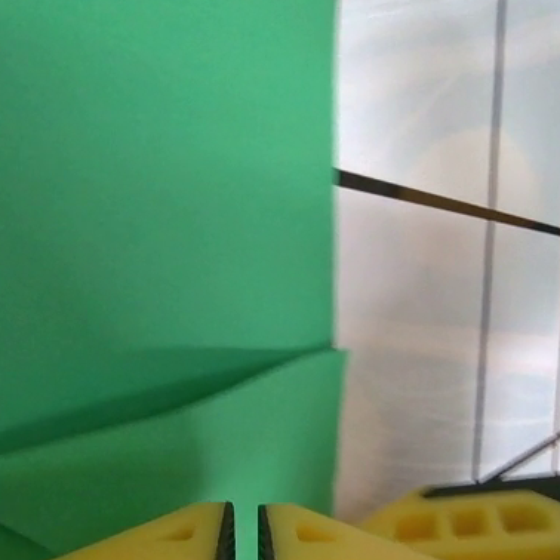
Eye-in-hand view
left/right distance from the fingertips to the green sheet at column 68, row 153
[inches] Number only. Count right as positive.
-1.1
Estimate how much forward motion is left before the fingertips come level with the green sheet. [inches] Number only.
0.8
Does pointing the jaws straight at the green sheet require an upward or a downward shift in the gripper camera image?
up
